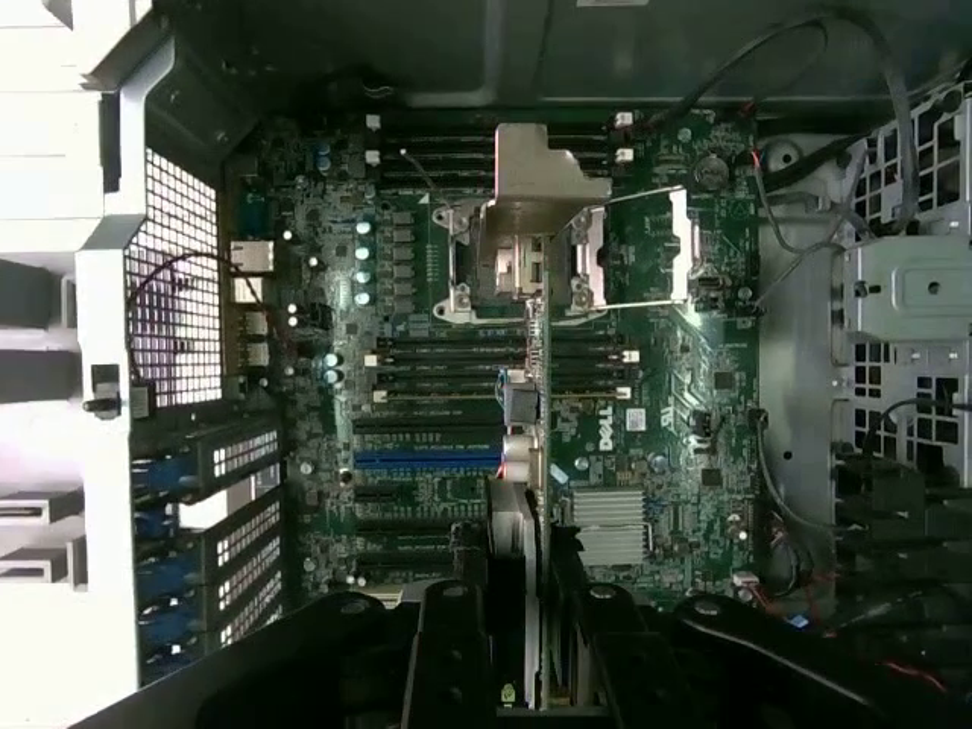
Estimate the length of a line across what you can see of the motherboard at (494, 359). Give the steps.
Physical span ≈ 30.3 cm
Edges: (240, 361), (756, 358)
Span in pixels = √((756 − 240)² + (361 − 358)²) = 516 px
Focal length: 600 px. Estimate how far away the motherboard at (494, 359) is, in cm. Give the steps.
Distance = focal length × physical span / span in pixels = 600 × 30.3 / 516 = 35.2 cm
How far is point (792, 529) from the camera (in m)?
0.360
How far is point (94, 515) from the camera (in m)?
0.208
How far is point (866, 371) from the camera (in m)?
0.354
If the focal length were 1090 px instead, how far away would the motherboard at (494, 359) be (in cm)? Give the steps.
Distance = focal length × physical span / span in pixels = 1090 × 30.3 / 516 = 64.0 cm
